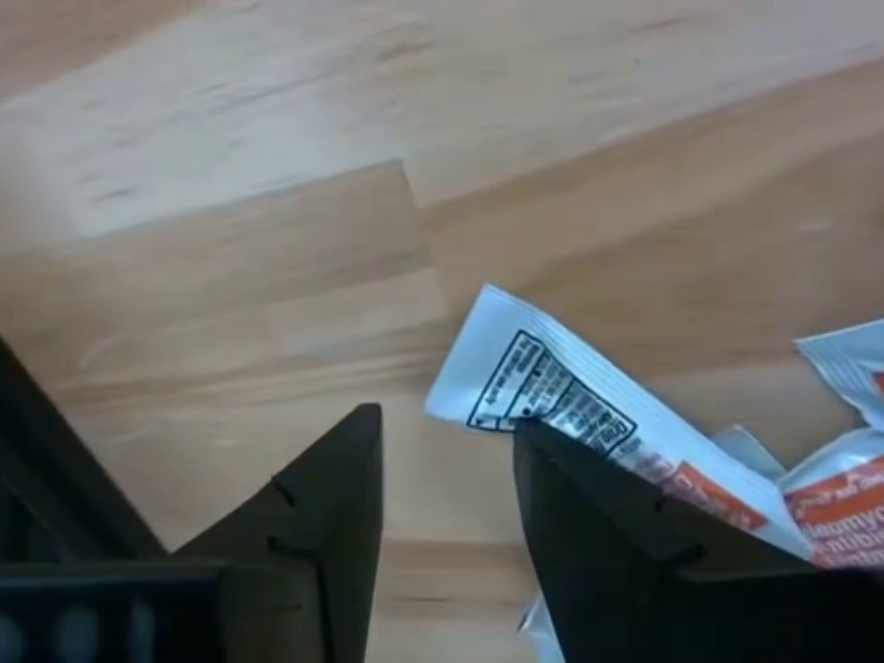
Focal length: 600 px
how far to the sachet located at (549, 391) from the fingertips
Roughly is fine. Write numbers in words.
twenty millimetres

